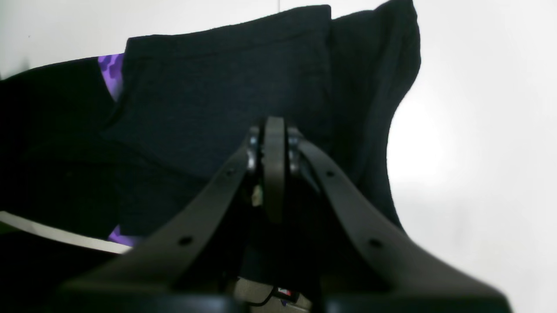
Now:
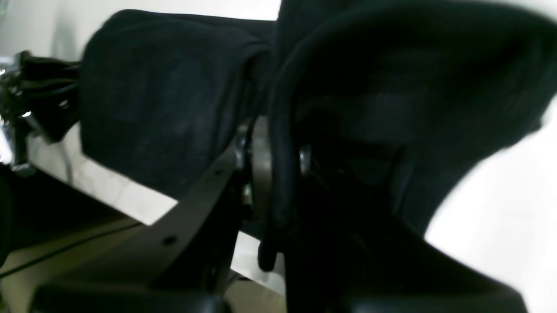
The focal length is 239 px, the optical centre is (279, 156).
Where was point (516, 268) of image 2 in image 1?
[419, 165]
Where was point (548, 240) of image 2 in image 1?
[435, 128]
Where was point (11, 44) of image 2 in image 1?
out of view
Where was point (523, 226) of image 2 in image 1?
[410, 123]
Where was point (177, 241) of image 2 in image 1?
on the gripper
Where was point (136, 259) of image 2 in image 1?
on the gripper
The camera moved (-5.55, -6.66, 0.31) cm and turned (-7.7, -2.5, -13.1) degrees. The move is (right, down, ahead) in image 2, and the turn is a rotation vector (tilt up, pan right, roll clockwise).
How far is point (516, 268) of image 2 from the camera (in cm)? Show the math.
In image 1: (419, 165)
Lens distortion: too large to triangulate
Depth ≈ 15.3 cm
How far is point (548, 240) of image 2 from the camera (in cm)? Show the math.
In image 1: (435, 128)
Lens distortion: too large to triangulate
Depth ≈ 14.5 cm
